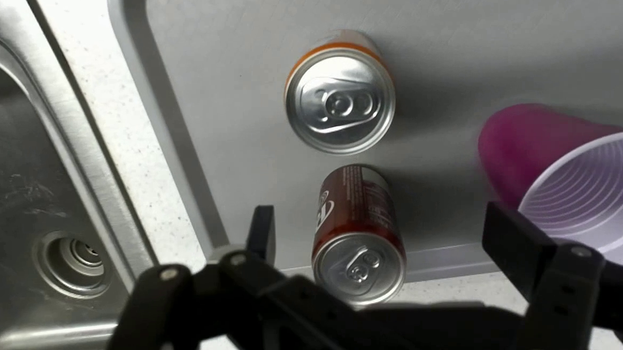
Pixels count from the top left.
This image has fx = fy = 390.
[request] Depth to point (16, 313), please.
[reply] The camera is separated from point (16, 313) by 0.590 meters.
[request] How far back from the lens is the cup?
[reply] Relative to the camera, the cup sits at a depth of 0.200 meters.
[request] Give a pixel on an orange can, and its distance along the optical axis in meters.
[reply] (340, 99), 0.190 meters
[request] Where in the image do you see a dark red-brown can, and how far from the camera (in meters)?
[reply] (355, 217), 0.232 meters
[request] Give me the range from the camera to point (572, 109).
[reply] From the look of it, point (572, 109) is 0.282 meters from the camera.
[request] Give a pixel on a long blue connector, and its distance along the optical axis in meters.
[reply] This image doesn't seem to have a long blue connector in it.
